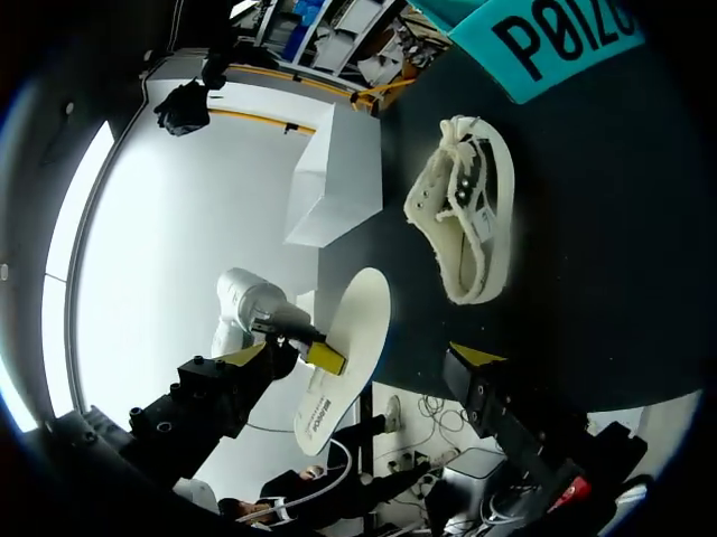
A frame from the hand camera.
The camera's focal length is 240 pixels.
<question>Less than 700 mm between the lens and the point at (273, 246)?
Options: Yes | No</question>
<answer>No</answer>
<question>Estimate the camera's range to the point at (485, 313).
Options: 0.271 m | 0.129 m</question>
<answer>0.271 m</answer>
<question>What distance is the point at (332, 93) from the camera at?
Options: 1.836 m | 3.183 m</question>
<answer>1.836 m</answer>
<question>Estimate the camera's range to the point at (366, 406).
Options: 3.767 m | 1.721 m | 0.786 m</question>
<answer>1.721 m</answer>
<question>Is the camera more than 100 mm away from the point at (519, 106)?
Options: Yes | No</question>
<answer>Yes</answer>
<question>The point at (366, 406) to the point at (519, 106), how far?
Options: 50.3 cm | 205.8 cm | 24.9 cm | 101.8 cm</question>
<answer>205.8 cm</answer>
